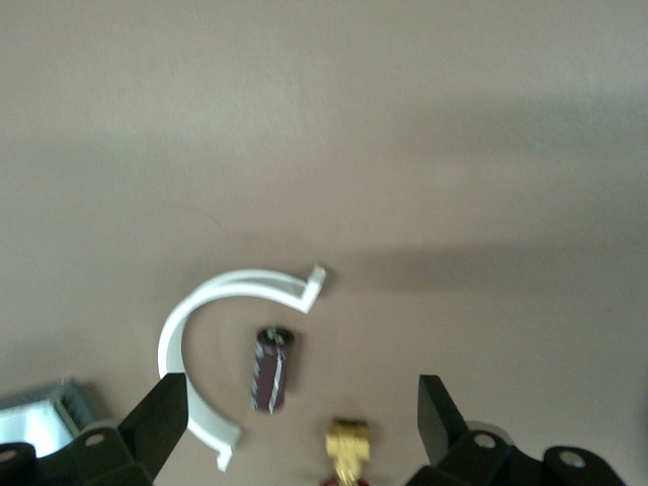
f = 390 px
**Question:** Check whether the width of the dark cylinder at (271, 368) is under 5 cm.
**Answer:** Yes

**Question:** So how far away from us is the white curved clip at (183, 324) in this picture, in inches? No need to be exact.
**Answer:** Around 12 in

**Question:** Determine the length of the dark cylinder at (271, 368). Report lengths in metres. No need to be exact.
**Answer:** Around 0.07 m

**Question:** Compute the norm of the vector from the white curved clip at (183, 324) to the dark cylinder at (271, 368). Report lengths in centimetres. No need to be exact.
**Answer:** Around 8 cm

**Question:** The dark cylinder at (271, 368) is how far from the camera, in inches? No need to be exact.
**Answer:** Around 12 in

